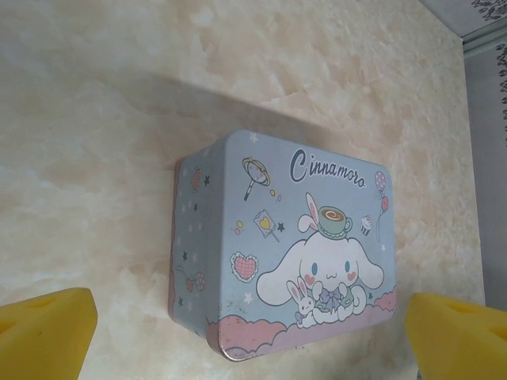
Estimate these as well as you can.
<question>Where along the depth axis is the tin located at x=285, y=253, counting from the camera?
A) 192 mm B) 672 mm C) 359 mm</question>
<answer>A) 192 mm</answer>
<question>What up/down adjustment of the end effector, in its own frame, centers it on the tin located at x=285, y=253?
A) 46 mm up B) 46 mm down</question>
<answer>B) 46 mm down</answer>
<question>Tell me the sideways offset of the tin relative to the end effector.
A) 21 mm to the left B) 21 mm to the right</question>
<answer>B) 21 mm to the right</answer>
